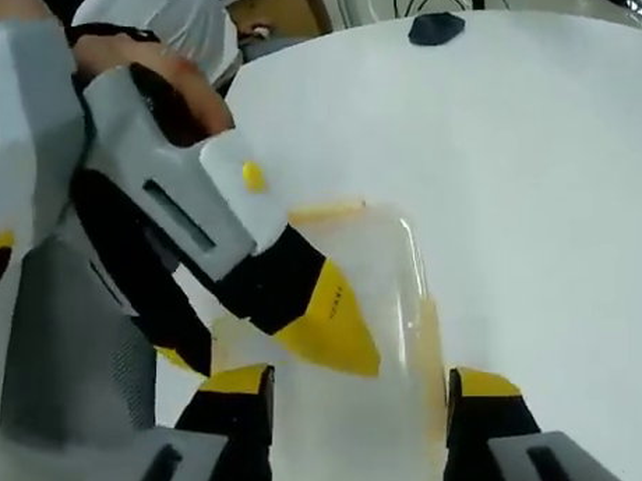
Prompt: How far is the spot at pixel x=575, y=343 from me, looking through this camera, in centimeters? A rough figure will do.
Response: 14

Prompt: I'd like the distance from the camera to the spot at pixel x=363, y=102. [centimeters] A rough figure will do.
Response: 31

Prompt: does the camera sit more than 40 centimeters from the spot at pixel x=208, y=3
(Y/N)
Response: Y

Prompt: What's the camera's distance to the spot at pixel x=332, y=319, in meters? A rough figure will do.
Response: 0.09

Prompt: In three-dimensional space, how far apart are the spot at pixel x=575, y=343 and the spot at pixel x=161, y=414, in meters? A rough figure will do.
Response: 0.35

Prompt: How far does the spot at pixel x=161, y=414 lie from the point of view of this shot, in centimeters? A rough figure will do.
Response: 22

